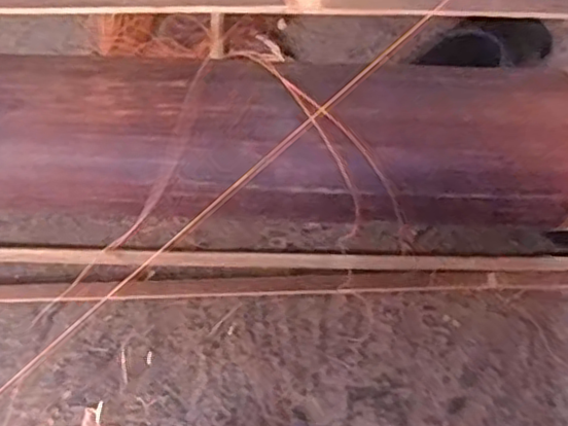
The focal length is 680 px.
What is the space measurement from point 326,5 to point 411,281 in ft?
1.440

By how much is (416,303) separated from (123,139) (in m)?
0.498

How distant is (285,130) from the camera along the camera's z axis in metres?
0.322

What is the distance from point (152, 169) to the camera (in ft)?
1.052

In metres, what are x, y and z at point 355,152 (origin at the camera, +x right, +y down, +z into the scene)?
(0.032, -0.027, 0.326)

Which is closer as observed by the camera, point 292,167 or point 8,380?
point 292,167

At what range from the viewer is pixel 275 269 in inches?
28.34

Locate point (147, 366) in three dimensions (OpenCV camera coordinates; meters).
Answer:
(-0.140, 0.158, 0.676)

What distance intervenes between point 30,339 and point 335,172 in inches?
18.08

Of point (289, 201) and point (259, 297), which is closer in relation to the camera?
point (289, 201)

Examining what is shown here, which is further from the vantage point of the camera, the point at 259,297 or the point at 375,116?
the point at 259,297

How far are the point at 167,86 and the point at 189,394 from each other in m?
0.435

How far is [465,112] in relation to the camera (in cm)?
33.5

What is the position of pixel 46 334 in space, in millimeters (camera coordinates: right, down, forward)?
(-243, 125, 664)

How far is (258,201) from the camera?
334mm

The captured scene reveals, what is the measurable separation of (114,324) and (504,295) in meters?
0.415

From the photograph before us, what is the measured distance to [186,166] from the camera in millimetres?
320

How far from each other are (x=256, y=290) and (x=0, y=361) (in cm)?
27.3

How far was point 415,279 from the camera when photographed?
74.9 centimetres

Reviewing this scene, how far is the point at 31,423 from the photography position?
2.084ft

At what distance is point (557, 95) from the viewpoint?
1.126ft
